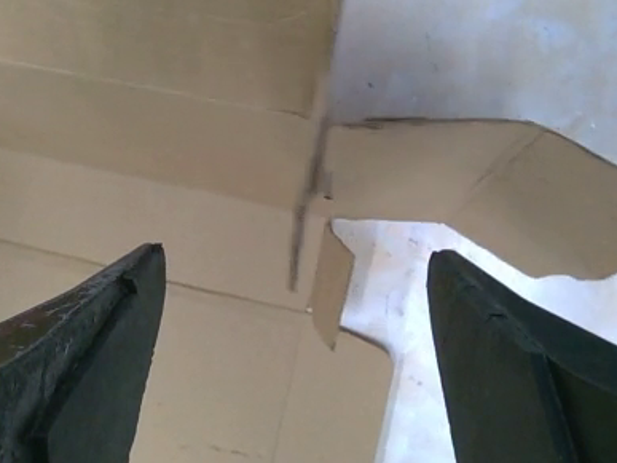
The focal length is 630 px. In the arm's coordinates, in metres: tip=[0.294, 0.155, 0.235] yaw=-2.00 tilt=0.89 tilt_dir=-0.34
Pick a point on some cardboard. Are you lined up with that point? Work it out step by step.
Cardboard: pixel (110, 83)
Where the gripper would land if it went straight down: (336, 216)
Gap right in the image ≈ -0.059 m
Gap up in the image ≈ 0.049 m
Image right, in the arm's axes = (cos(yaw), sin(yaw)) = (cos(-2.00), sin(-2.00)) = (-0.416, -0.909)
Image up, in the arm's axes = (-sin(yaw), cos(yaw)) = (0.909, -0.416)
Move = gap right × image right + gap up × image up = -0.059 × (-0.416, -0.909) + 0.049 × (0.909, -0.416) = (0.069, 0.033) m
Goal = tip + move = (0.294, 0.155) + (0.069, 0.033) = (0.363, 0.188) m
Length of the move = √(0.069² + 0.033²) = 0.076 m
Lined up (within 0.02 m)? 0.076 ≥ 0.02, so no
